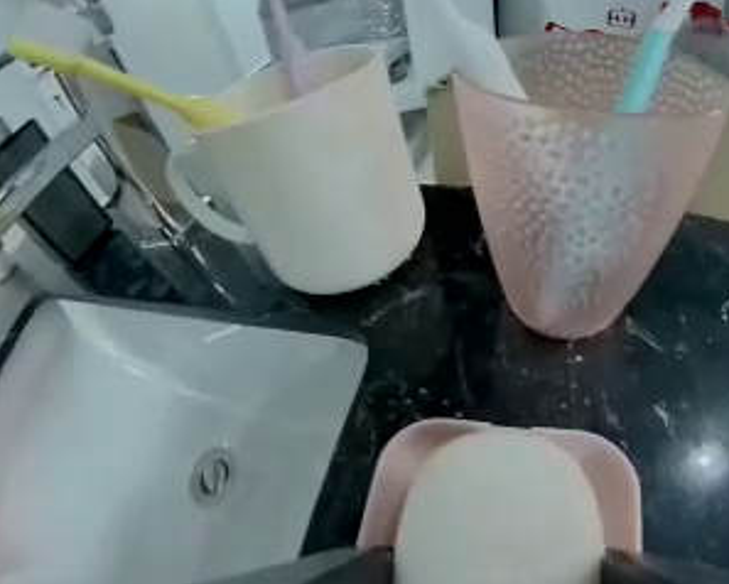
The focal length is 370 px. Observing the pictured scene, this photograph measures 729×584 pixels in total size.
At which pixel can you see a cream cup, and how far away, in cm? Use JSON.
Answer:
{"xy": [322, 165], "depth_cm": 14.8}

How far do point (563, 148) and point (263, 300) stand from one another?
18.0 cm

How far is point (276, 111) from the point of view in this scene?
0.437ft

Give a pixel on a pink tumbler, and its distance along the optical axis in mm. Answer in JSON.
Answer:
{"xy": [592, 190], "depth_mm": 81}

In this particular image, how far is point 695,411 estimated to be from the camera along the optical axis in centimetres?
9.7

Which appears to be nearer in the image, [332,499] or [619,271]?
[619,271]

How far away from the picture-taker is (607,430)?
10.8 centimetres

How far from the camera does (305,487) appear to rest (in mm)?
296

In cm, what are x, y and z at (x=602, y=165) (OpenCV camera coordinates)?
(5.3, -3.3, 7.6)

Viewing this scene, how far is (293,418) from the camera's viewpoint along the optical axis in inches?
12.07

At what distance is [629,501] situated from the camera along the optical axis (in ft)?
0.258

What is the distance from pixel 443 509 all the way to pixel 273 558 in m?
0.268

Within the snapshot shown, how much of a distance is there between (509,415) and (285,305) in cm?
13.3

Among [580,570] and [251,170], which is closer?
[580,570]

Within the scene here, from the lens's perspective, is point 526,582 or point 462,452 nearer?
point 526,582

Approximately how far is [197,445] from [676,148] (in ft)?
1.421

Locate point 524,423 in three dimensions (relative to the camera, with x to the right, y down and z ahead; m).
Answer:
(0.057, 0.048, 0.122)

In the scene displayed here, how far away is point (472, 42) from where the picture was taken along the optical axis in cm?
8.6

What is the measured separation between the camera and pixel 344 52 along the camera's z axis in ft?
0.566
